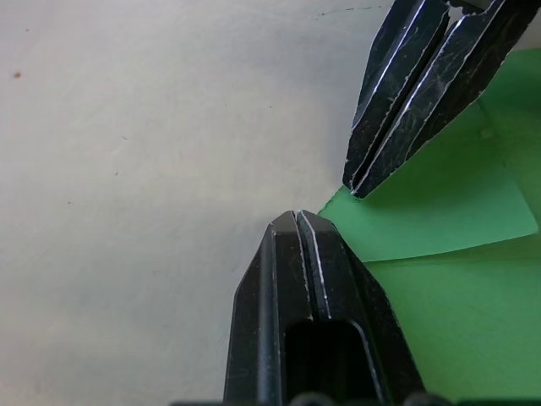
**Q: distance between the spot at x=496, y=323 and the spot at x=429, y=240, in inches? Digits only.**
1.0

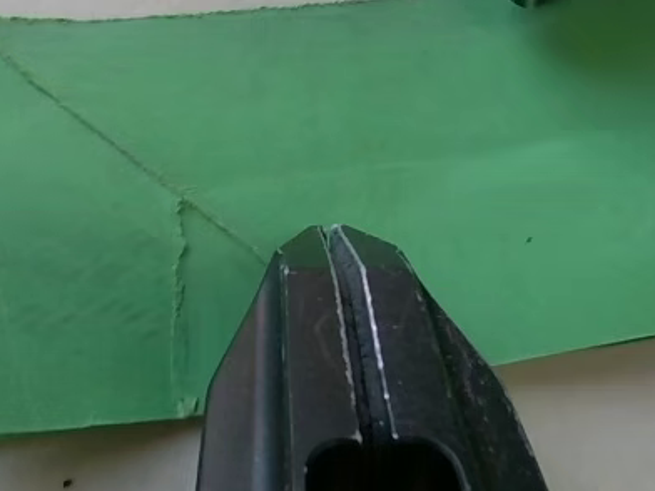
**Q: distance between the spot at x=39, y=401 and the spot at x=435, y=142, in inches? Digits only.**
2.9

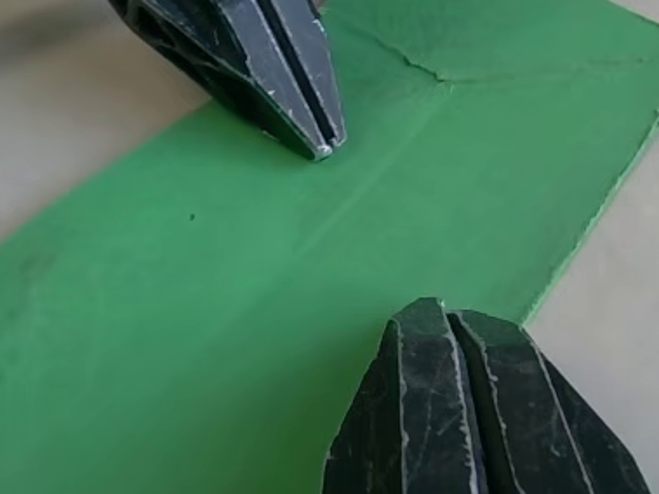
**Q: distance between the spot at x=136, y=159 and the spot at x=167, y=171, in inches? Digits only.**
0.3

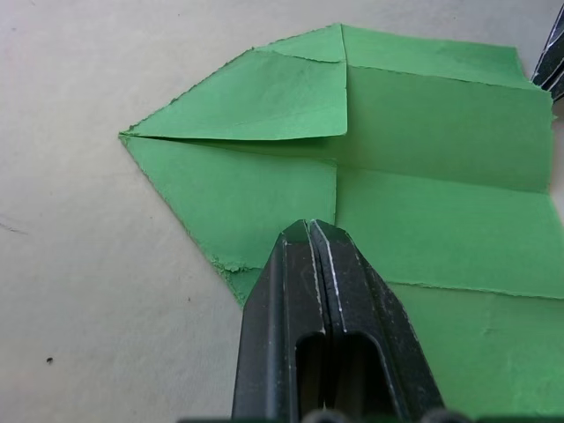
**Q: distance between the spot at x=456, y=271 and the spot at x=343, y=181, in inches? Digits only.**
1.7

